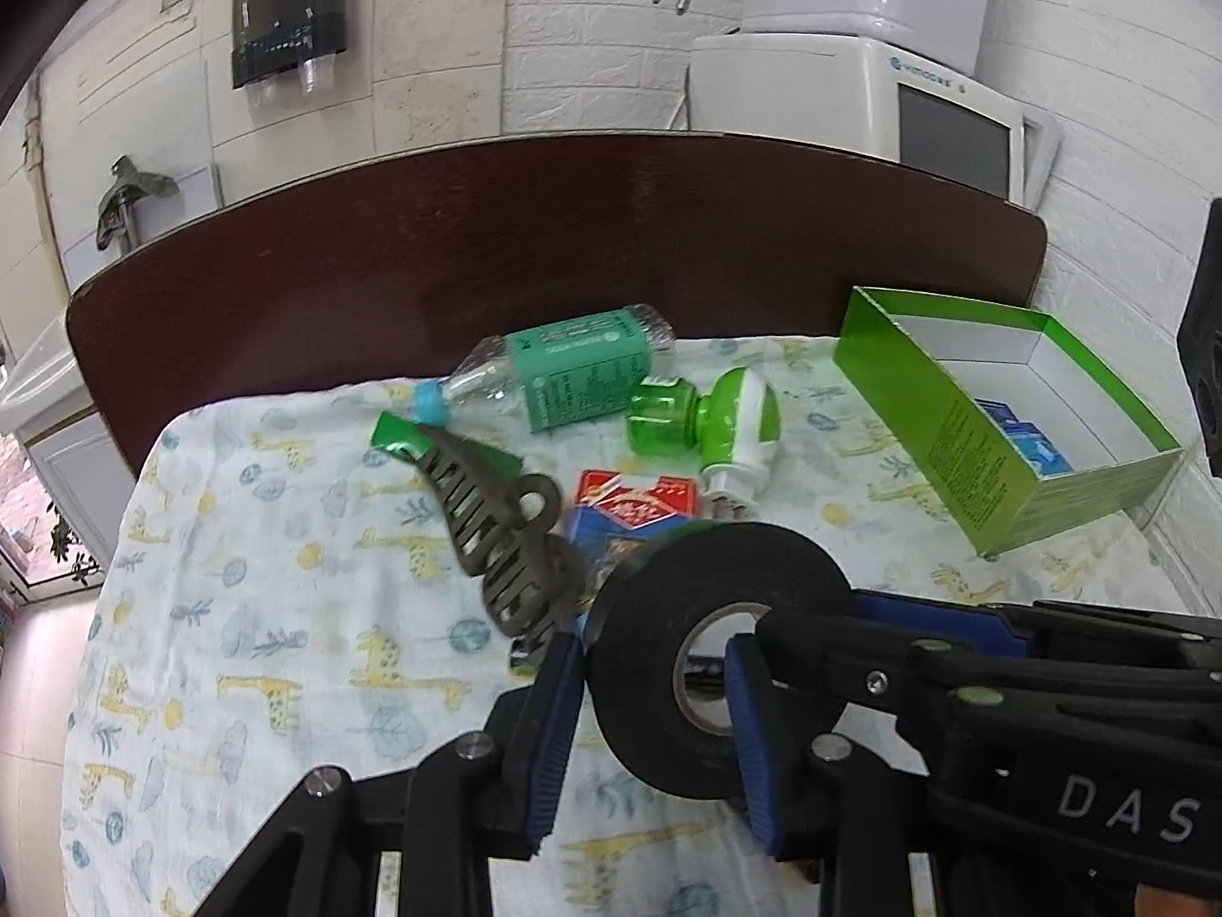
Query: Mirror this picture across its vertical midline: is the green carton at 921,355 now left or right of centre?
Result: Left.
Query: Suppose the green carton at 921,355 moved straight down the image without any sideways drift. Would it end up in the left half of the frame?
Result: No.
